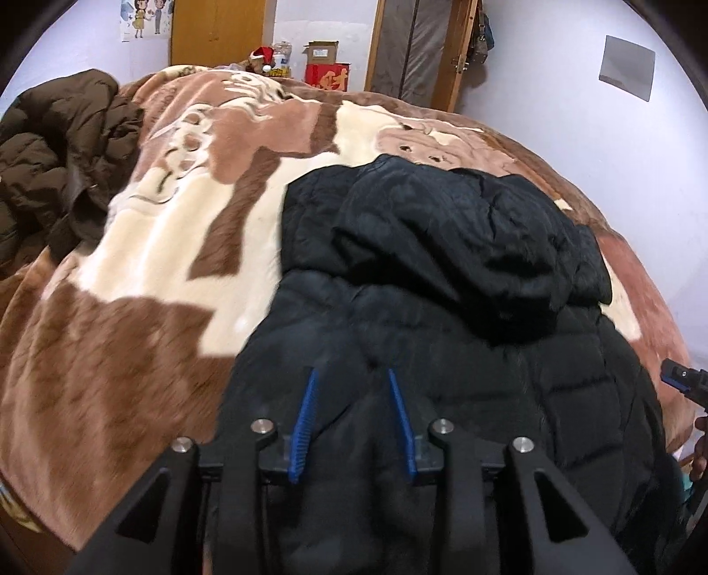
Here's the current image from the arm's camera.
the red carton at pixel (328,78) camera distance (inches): 75.4
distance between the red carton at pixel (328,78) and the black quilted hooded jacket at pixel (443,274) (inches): 106.2
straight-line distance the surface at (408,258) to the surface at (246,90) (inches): 25.6
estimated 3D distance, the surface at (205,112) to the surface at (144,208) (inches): 12.1
